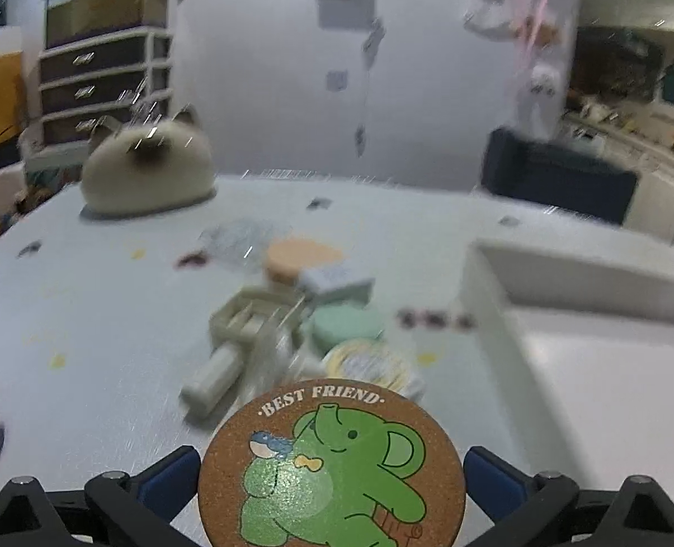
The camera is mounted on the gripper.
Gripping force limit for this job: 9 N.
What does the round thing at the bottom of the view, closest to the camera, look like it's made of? It looks like cork
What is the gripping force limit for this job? 9 N
Need depth of the white tray at <597, 293> from the camera. Give it in cm. A rough figure will do. 35 cm
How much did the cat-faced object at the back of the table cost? Can't tell from the photo
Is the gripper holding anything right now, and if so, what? Yes, it is holding a round brown coaster with a green elephant on it.
Is the green round tin at <347, 323> more distant from the camera than 10 cm? (yes/no) Yes
